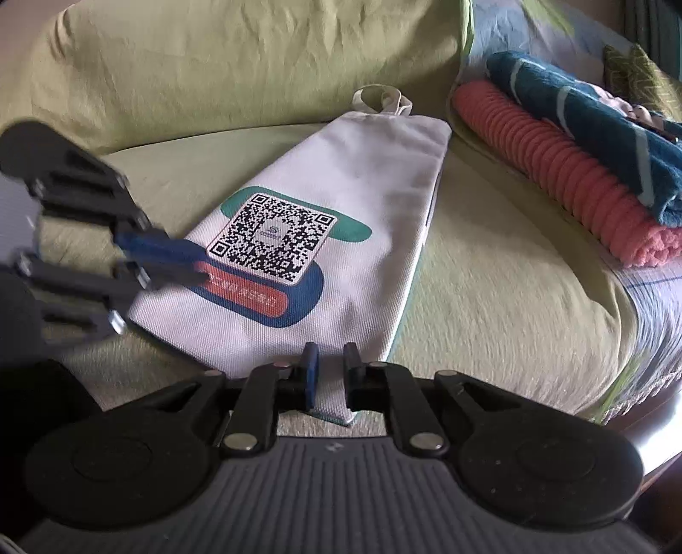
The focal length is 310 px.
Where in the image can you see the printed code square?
(273, 237)

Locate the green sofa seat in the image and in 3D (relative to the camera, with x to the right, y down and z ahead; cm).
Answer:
(489,272), at (13.0, -0.5, 24.0)

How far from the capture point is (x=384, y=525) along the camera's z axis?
0.038 metres

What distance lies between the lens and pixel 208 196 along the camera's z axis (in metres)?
0.306

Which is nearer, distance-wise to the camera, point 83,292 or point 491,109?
point 83,292

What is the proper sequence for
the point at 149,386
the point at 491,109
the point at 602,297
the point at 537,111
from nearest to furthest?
the point at 149,386, the point at 602,297, the point at 537,111, the point at 491,109

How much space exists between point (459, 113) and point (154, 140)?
2.008 ft

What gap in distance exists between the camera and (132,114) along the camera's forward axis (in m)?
0.498

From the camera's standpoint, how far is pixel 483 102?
462 mm

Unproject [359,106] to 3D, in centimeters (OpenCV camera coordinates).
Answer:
(5.2, -31.4, 52.2)

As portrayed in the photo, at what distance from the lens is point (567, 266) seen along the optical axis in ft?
0.844

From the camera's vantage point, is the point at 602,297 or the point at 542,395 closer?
the point at 542,395

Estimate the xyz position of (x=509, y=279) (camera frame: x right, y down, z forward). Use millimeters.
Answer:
(147, 1, 235)

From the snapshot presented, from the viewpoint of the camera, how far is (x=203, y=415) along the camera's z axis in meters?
0.068

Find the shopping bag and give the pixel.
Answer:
(341,238)

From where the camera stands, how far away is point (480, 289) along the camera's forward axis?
0.731 feet

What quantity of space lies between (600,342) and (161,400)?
295 millimetres

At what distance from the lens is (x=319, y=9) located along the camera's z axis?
422 mm

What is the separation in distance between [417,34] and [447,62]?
7.9cm

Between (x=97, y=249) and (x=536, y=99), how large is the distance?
579 millimetres
